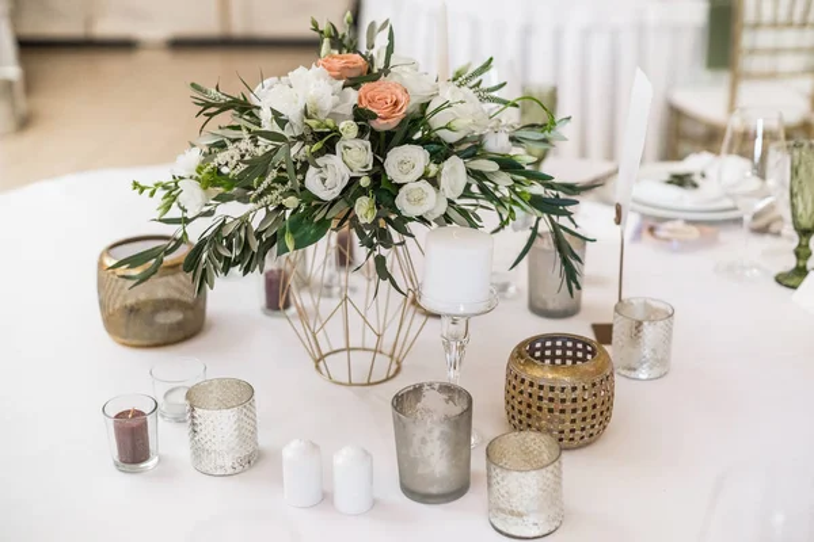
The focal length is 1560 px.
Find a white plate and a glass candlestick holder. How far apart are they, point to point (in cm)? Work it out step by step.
White plate: pixel (687, 214), depth ≈ 213.8 cm
Glass candlestick holder: pixel (457, 334), depth ≈ 154.6 cm
Gap across the image ≈ 36.2 cm
Depth gap = 213.8 − 154.6 = 59.2 cm
Distance = √(gap across the image² + depth gap²) = √(36.2² + 59.2²) = 69.4 cm
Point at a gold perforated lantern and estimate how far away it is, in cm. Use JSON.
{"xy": [560, 388], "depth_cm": 152.5}
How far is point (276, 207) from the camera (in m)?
1.571
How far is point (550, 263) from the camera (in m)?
1.827
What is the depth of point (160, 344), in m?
1.775
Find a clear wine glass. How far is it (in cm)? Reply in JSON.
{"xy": [746, 175], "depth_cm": 196.6}
